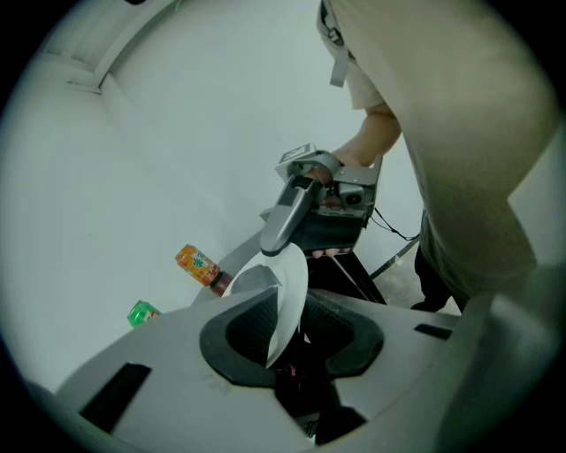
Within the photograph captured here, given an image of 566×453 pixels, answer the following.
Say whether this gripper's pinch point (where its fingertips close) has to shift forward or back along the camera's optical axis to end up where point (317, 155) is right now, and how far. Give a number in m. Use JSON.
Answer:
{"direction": "forward", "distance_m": 0.044}

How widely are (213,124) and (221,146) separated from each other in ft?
0.39

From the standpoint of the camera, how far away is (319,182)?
0.16 meters

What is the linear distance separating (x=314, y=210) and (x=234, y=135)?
59.2 centimetres

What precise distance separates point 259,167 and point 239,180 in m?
0.12

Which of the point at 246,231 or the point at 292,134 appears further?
the point at 246,231

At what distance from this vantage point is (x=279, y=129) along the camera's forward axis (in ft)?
1.77

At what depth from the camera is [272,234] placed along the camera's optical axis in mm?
137

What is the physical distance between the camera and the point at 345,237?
0.521ft

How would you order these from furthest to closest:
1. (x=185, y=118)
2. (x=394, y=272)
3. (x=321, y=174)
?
1. (x=394, y=272)
2. (x=185, y=118)
3. (x=321, y=174)

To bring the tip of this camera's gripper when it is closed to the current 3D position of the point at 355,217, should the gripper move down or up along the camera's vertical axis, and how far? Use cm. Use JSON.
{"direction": "up", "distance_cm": 6.4}

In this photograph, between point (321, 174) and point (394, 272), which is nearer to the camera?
point (321, 174)

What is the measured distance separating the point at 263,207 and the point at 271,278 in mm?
567

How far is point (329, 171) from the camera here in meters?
0.14

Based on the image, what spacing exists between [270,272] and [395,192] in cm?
97.3

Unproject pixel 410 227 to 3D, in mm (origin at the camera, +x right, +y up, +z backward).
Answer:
(970, -20, -818)

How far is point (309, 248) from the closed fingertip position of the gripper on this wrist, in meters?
0.06

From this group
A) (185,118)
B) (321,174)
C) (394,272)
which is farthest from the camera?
(394,272)

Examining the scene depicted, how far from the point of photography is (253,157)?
573mm

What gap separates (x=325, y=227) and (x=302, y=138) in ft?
1.87

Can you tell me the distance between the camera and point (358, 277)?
41.5 cm

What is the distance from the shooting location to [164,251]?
0.39 metres

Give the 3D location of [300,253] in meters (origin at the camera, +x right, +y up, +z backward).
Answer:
(0.013, -0.025, -0.116)

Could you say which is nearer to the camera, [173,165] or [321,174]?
[321,174]

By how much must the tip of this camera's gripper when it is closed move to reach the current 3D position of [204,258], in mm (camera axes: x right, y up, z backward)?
(-218, -33, -199)

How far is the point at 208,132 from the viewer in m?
0.50

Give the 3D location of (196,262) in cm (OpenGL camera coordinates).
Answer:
(-21.8, -9.1, -28.5)
